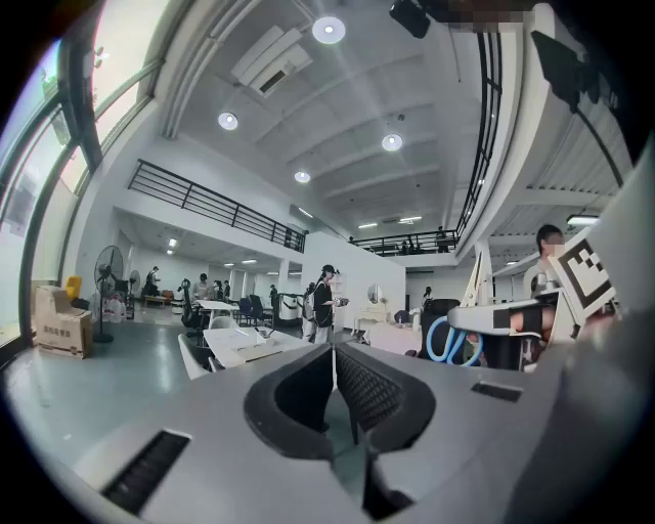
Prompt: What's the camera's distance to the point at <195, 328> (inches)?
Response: 82.1

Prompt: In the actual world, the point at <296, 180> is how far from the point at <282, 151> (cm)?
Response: 131.6

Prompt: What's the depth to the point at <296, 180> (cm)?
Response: 582.1

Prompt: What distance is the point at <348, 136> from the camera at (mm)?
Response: 4072

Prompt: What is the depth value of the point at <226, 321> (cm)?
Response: 142.9

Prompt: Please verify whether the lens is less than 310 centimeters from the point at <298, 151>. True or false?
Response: False.

